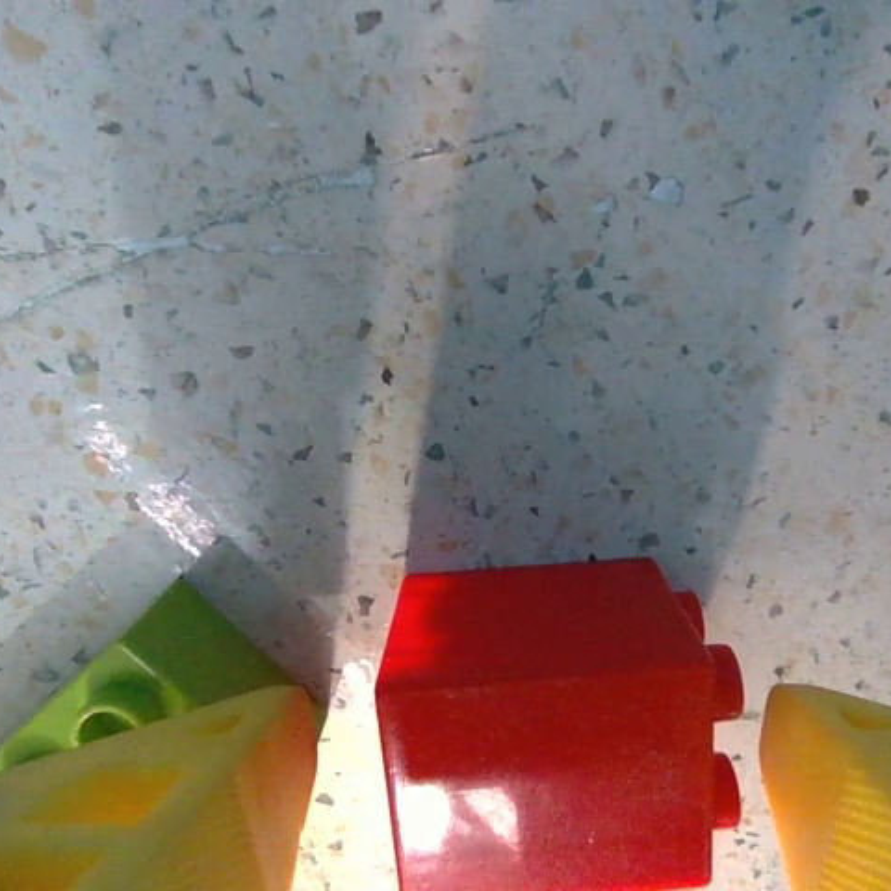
From the camera's view, which side of the gripper is the lime green lego at [125, 678] not on, left or right?
(A) right (B) left
A
Which side of the red lego at [552, 734] would I tap, right or left as seen in the image, to move it farther from the lime green lego at [125, 678]?
(A) right (B) left
B
